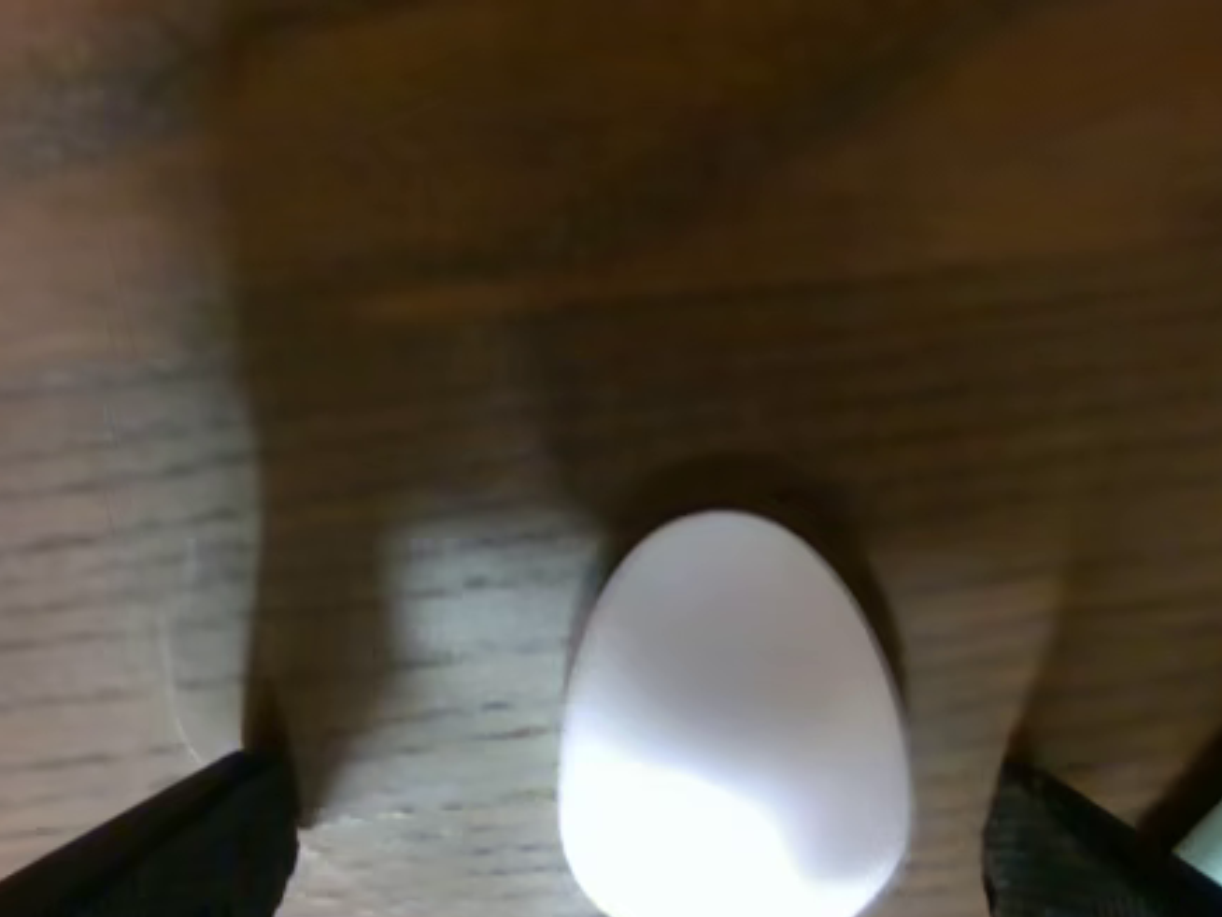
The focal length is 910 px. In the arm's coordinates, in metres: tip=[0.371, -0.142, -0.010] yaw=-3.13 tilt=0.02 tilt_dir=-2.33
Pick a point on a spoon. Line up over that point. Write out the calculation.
Spoon: pixel (732, 727)
Spot straight below the gripper: (631, 834)
Offset right in the picture ≈ 0.010 m
Offset up in the picture ≈ 0.017 m
Picture right, in the arm's axes = (cos(yaw), sin(yaw)) = (cos(-3.13), sin(-3.13)) = (-1.000, -0.012)
Picture up, in the arm's axes = (-sin(yaw), cos(yaw)) = (0.012, -1.000)
Move = offset right * picture right + offset up * picture up = 0.010 * (-1.000, -0.012) + 0.017 * (0.012, -1.000) = (-0.010, -0.017) m
Goal = tip + move = (0.371, -0.142) + (-0.010, -0.017) = (0.361, -0.159) m
Distance to move = sqrt((-0.010)^2 + (-0.017)^2) = 0.01972 m
Lined up to begin with (within 0.02 m)? 0.01972 < 0.02, so yes
